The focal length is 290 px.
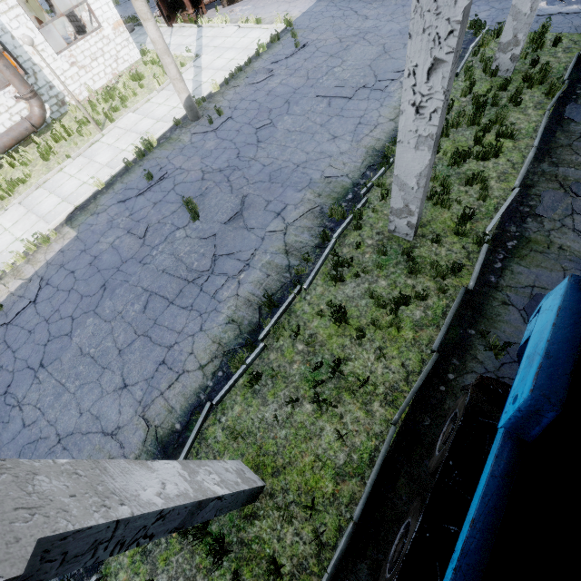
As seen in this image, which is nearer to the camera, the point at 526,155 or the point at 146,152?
the point at 526,155

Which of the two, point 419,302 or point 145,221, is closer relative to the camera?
point 419,302

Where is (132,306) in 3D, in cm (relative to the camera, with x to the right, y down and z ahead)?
(-406, 41, 745)

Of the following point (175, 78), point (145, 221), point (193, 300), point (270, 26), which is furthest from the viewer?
point (270, 26)

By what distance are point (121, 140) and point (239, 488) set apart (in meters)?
13.7

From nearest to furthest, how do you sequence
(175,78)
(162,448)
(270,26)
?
(162,448), (175,78), (270,26)

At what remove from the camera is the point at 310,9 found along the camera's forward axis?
14.9 metres

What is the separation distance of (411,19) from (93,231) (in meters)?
9.86

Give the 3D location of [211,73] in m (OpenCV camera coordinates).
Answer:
(-3.64, -10.04, 13.48)

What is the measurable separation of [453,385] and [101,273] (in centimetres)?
910

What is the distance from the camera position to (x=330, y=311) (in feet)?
20.3

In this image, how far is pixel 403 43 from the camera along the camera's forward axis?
11.2 meters

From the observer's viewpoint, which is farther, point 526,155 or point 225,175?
point 225,175

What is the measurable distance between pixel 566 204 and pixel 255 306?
23.3 feet

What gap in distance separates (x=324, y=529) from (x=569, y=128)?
10.5 m

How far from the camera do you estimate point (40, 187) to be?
37.9 feet

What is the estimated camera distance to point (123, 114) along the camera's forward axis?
43.6ft

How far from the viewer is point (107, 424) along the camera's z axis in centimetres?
599

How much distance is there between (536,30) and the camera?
9758 mm

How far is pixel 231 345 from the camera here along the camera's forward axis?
621 cm

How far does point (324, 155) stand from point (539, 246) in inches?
233

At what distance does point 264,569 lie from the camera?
433 centimetres

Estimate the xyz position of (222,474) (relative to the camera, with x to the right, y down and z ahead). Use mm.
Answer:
(-918, 2495, 3943)
